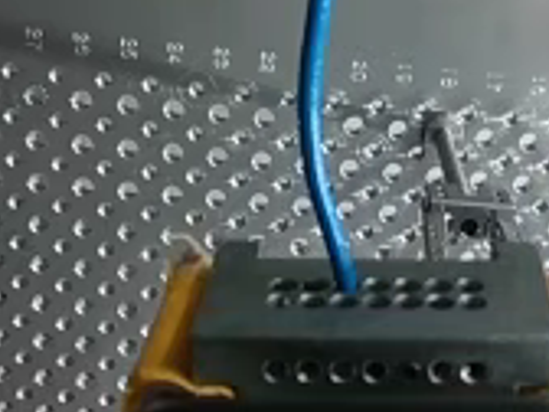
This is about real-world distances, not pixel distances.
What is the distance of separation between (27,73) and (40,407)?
16.9 cm

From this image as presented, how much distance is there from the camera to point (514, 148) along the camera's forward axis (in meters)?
0.434

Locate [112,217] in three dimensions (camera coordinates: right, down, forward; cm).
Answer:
(-7.4, 0.5, 46.1)

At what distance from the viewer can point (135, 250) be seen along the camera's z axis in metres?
0.466

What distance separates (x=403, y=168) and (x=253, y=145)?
2.71 inches

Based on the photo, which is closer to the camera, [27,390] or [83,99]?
[83,99]

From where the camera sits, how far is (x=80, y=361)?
19.24 inches

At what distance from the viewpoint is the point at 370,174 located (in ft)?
1.458

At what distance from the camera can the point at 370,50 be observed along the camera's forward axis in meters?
0.425

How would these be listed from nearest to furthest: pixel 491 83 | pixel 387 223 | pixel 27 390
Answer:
1. pixel 491 83
2. pixel 387 223
3. pixel 27 390

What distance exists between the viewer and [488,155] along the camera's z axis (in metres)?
0.436

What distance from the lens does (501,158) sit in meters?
0.440

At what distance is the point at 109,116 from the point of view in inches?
17.48

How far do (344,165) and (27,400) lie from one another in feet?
0.655

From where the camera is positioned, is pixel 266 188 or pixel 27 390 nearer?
pixel 266 188

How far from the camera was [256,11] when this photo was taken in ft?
1.389

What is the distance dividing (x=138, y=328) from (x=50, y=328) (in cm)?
4.2

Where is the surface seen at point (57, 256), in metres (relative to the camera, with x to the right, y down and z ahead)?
(-0.101, 0.024, 0.470)

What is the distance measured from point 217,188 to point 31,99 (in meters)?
0.089

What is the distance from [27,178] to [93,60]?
0.210 ft

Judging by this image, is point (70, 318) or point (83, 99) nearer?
point (83, 99)

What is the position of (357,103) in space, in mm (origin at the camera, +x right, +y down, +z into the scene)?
(37, -46, 434)

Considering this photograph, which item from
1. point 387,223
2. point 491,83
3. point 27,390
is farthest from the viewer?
point 27,390
